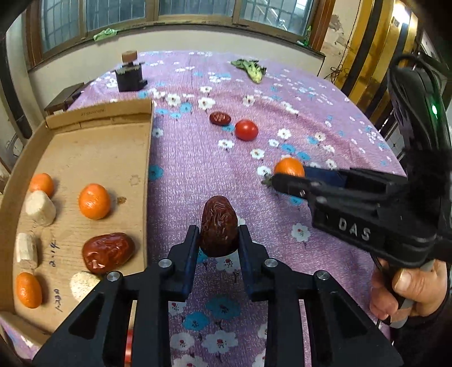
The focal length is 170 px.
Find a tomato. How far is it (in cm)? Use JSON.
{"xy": [247, 130], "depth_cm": 22.3}
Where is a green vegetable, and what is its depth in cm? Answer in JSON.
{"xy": [254, 70], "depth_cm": 39.5}
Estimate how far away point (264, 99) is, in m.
0.281
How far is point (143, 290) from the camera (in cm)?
5.8
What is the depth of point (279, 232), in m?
0.163
